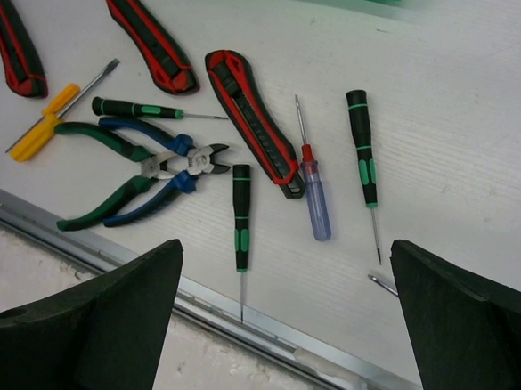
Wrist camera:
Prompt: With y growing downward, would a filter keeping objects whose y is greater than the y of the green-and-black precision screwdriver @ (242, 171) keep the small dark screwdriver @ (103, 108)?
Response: No.

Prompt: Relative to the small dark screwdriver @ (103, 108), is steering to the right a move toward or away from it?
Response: Away from.

